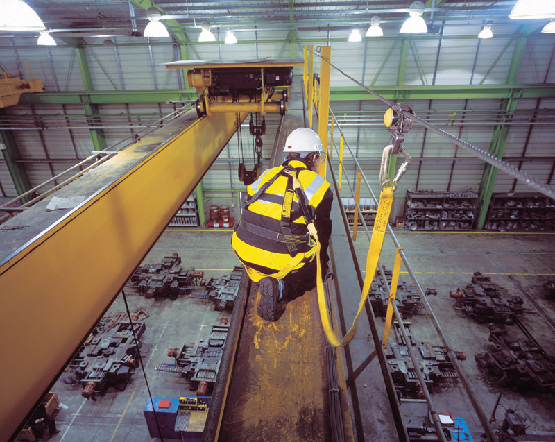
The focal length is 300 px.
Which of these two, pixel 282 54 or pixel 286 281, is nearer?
pixel 286 281

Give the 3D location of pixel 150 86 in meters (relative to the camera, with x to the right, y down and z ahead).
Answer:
(-6.19, -6.54, 14.72)

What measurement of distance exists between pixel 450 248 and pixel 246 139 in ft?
36.5

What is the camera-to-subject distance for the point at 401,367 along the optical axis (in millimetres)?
7016

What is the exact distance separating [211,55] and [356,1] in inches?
262

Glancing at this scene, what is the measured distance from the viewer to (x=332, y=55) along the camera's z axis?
13.9 m

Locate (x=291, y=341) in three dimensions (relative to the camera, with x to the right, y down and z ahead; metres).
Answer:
(0.11, 0.96, 2.43)

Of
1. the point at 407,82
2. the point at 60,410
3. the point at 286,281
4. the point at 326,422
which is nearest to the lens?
the point at 326,422

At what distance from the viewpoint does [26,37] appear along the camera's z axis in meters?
12.9

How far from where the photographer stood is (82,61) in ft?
46.2

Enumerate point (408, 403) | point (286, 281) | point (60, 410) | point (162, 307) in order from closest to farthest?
point (286, 281) < point (408, 403) < point (60, 410) < point (162, 307)

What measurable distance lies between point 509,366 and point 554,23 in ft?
29.6

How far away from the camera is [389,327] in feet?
8.58

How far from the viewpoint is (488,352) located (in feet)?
26.7

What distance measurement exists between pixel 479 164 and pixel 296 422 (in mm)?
16819

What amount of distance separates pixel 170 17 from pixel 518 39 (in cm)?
1388

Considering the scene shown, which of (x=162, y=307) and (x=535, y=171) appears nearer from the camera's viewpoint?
(x=162, y=307)

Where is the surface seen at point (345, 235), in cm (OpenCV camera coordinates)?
(82, 18, 364)

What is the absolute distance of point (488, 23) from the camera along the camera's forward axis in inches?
424

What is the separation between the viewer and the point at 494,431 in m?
6.39

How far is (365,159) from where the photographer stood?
15.0 m

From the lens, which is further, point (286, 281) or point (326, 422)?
point (286, 281)

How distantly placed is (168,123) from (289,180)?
2823 mm
